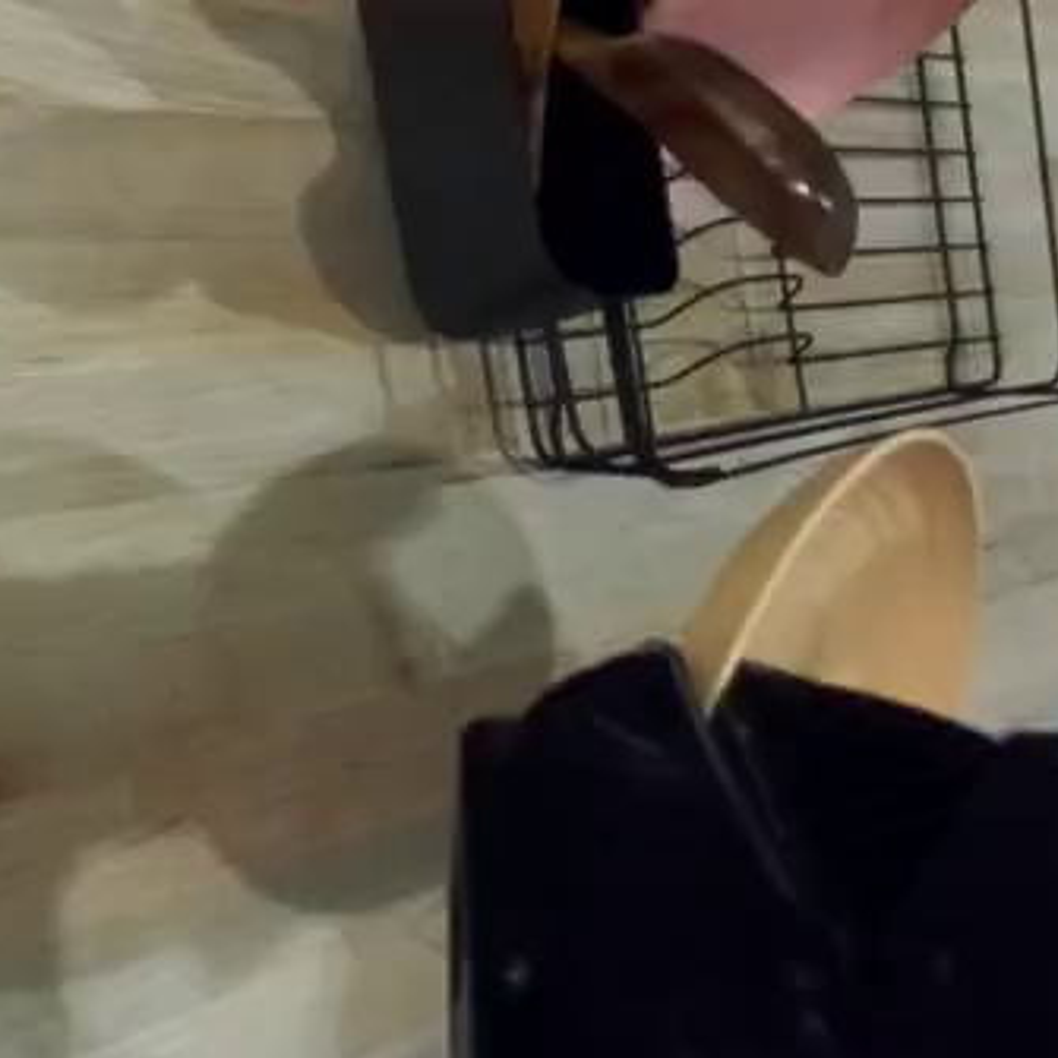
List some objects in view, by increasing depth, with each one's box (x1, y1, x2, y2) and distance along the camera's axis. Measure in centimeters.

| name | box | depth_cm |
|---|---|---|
| brown wooden spoon | [553, 22, 859, 275] | 26.2 |
| black utensil holder | [360, 0, 679, 338] | 37.5 |

